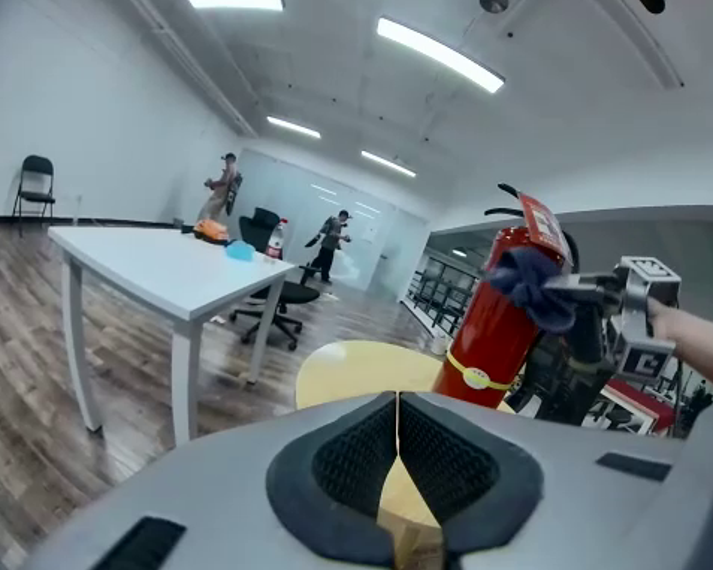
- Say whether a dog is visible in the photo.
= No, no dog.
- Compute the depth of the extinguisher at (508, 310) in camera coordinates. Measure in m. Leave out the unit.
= 0.30
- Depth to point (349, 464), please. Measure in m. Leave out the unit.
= 0.07
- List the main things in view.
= Fire extinguisher, dark cloth, grippers, tables, chairs, bottle, people, ceiling lights
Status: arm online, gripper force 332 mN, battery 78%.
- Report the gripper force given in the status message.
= The gripper force is 332 mN.
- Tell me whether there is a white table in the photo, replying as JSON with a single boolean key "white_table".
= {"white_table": true}
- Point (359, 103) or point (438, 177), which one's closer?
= point (359, 103)
